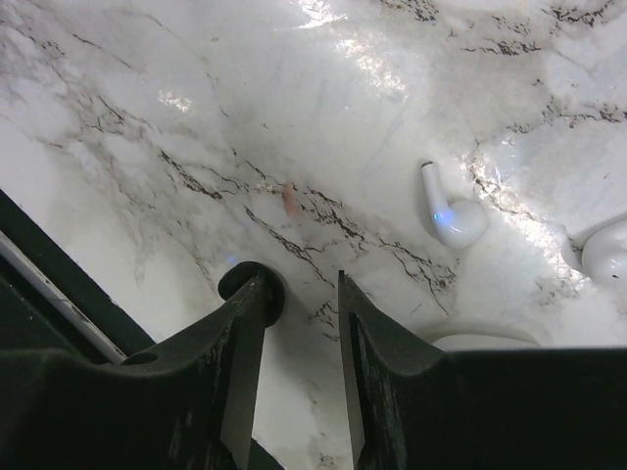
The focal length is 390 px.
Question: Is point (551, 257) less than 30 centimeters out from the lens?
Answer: yes

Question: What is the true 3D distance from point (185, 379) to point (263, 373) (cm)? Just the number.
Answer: 11.2

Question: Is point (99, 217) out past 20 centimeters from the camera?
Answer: no

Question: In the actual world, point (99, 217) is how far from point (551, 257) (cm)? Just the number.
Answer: 18.2

